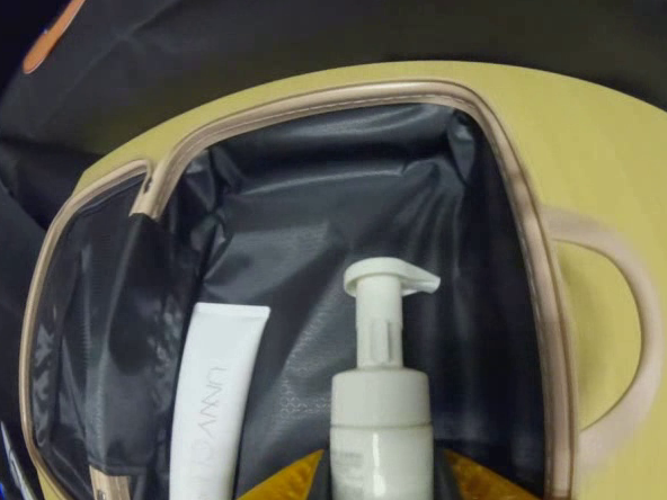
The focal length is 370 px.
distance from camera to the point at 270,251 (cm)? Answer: 28.2 centimetres
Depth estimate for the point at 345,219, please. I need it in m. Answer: 0.281 metres
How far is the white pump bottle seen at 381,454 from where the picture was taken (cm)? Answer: 9.8 centimetres
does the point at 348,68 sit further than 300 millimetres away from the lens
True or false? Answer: true
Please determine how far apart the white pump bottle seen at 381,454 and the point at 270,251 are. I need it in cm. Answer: 20.7 centimetres
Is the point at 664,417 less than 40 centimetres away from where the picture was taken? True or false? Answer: true
